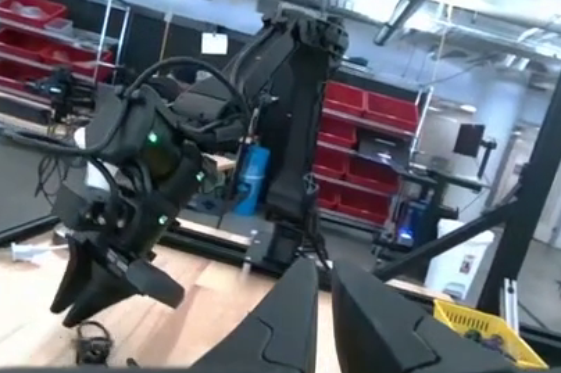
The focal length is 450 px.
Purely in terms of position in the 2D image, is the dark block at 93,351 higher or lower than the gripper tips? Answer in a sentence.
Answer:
In the 2D image, the dark block at 93,351 appears lower than the gripper tips.
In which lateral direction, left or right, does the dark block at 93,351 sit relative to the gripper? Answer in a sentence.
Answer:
From the hand's current position, the dark block at 93,351 is to the left.
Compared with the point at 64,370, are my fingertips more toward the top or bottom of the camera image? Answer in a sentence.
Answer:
The fingertips are nearer the top of the camera image than the point at 64,370.
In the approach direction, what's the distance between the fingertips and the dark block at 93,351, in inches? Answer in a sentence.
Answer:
The gripper's remaining advance to be level with the dark block at 93,351 is 10.1 in.
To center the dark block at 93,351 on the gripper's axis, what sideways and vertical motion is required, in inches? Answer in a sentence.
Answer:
In gripper coordinates, pointing the fingers straight at the dark block at 93,351 calls for a shift of 7.7 in to the left and 8.8 in down.
